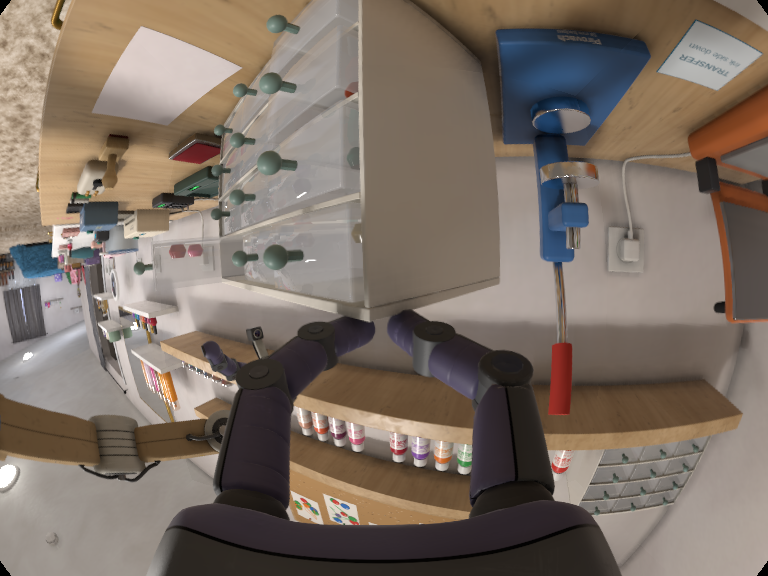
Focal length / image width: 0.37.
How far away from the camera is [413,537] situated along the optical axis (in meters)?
0.032

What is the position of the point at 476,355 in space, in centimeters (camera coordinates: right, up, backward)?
(3.2, -2.3, -9.3)

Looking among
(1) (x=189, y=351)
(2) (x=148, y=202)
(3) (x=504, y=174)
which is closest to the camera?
(3) (x=504, y=174)

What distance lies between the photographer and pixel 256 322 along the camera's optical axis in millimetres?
781

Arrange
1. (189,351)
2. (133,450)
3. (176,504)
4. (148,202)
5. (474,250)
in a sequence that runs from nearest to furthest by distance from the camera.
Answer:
(474,250) < (133,450) < (148,202) < (189,351) < (176,504)

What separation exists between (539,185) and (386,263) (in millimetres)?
306

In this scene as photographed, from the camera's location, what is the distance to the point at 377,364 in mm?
637

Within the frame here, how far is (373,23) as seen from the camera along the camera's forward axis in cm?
10.1

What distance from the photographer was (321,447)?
2.370 feet

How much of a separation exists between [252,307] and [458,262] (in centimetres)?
75.6

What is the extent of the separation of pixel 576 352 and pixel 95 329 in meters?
4.080

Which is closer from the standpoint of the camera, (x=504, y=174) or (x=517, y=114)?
(x=517, y=114)

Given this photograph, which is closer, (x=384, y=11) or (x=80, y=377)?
(x=384, y=11)

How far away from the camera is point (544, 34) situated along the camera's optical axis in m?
0.124

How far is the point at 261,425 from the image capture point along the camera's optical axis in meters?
0.065

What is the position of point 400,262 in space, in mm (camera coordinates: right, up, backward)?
(7, 11, -127)

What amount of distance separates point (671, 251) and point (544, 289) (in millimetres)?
301

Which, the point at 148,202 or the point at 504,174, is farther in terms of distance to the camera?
the point at 148,202

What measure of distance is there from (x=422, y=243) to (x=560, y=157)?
29.5 centimetres

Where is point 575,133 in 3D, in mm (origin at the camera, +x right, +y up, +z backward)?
(250, 202, -273)

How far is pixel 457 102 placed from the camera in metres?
0.157

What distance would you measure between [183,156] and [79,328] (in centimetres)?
831.9

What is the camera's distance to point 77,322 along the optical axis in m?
4.562
